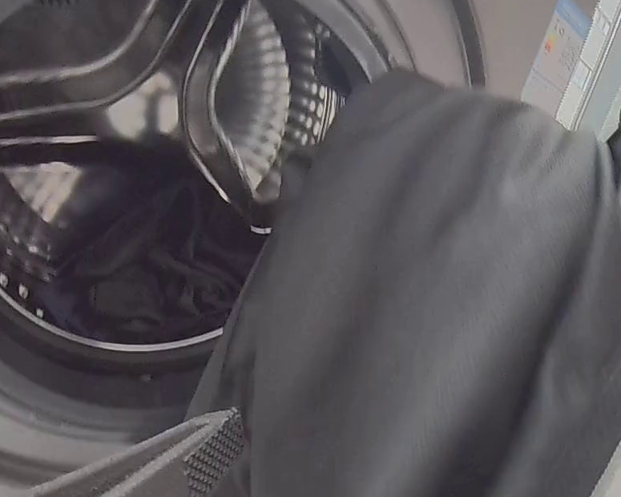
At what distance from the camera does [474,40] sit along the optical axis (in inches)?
9.74

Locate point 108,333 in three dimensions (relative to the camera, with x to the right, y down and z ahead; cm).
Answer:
(-17.4, 7.2, 35.3)

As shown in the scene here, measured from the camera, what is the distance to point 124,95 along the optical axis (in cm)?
43.3

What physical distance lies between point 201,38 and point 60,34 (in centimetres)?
15.0

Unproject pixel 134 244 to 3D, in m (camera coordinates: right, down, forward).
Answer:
(-0.160, -0.001, 0.379)

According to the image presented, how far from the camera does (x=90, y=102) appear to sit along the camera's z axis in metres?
0.424

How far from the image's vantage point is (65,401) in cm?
26.7

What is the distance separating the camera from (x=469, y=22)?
23.8 centimetres

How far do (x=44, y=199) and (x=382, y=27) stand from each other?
17.24 inches

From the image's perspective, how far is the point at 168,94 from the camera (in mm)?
450

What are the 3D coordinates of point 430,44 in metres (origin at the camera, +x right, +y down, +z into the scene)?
(0.073, -0.132, 0.241)

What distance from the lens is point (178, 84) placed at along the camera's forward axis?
1.470 ft

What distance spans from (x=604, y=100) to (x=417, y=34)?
184.3 centimetres

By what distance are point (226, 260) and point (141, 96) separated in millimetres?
214

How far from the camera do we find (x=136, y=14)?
39.7 centimetres

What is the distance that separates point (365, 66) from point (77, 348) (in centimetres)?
29.1

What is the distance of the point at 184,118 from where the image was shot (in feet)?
1.537

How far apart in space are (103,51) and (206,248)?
23.8cm
